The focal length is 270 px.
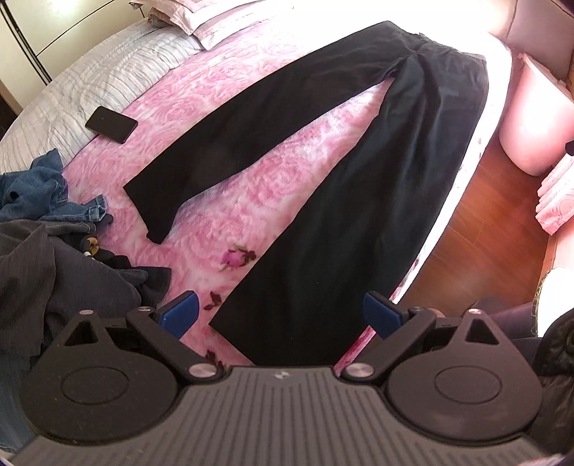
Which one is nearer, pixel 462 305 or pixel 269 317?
pixel 269 317

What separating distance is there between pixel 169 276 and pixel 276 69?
518 millimetres

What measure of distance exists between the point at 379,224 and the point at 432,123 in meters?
0.245

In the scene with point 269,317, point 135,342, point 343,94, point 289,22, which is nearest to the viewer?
point 135,342

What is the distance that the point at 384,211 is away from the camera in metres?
0.353

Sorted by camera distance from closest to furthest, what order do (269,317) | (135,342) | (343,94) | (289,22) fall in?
(135,342)
(269,317)
(343,94)
(289,22)

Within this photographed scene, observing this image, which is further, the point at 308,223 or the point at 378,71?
the point at 378,71

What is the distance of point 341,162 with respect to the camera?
39.6cm

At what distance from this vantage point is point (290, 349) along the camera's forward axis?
0.967 ft

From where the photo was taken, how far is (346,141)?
1.390 ft

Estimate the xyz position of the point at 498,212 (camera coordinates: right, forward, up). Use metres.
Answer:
(0.950, 0.936, 0.120)

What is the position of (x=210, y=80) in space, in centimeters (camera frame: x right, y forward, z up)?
(-19.2, 57.8, 39.9)

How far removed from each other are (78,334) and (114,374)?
3.2 cm

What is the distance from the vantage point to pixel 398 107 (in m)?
0.439

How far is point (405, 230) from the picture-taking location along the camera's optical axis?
339mm

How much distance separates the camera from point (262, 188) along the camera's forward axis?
40.1 cm

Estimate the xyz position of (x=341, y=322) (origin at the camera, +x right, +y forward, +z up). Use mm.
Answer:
(64, 302, -96)

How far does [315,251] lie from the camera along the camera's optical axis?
1.122ft

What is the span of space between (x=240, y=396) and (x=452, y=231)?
110.6cm

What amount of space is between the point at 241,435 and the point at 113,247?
45.6 cm

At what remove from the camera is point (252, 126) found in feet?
1.531

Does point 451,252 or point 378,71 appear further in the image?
point 451,252

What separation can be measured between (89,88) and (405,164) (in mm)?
863
